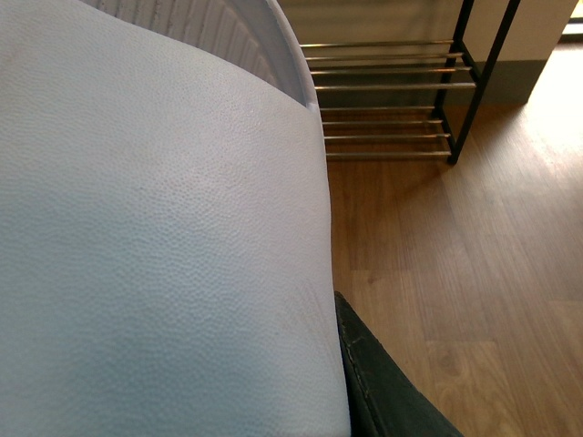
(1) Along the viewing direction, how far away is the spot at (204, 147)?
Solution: About 6.2 cm.
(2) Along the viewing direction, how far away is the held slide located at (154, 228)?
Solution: About 5.6 cm.
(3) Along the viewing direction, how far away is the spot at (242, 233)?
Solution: About 6.1 cm.
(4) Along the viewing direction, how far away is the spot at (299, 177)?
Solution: About 7.3 cm.
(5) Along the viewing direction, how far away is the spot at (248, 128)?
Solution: About 6.8 cm.
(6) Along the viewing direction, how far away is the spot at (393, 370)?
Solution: About 6.7 cm.
